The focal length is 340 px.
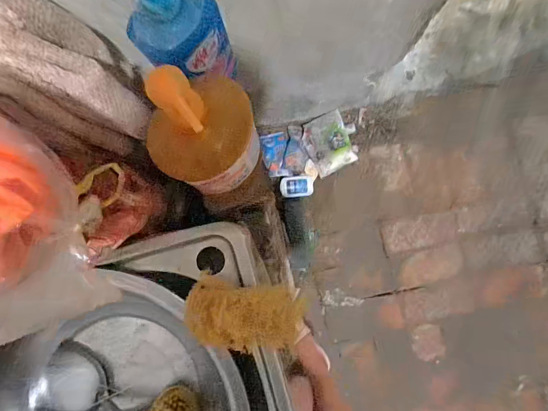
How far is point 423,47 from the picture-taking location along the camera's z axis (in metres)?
1.07

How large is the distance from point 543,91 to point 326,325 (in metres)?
1.16

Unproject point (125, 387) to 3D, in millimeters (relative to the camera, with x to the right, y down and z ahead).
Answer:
(-199, 244, 453)

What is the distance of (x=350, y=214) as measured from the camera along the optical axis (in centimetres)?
107.5

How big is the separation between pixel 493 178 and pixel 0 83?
1.24 metres

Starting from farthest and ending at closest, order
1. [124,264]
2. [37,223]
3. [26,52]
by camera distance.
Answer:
1. [124,264]
2. [26,52]
3. [37,223]

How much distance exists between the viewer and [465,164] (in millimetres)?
1107

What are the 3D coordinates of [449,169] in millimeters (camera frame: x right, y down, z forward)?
(579, -119, 1115)

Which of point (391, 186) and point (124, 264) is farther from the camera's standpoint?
point (391, 186)

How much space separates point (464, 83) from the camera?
1070 mm

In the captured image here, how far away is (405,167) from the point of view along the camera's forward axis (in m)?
1.08

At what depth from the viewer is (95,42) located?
37.7 centimetres

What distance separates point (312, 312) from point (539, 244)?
29.64 inches

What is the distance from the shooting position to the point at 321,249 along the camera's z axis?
3.489ft

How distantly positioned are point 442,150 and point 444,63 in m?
0.27

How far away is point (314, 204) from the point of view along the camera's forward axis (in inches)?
41.97

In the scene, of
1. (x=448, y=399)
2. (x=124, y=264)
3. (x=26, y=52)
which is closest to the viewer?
(x=26, y=52)

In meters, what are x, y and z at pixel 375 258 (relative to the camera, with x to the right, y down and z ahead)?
(0.321, 0.167, 1.067)

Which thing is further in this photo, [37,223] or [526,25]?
[526,25]

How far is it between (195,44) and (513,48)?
1.14m

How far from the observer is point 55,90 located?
296 millimetres

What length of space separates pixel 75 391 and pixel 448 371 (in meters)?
1.03

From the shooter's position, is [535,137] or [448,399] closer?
[448,399]
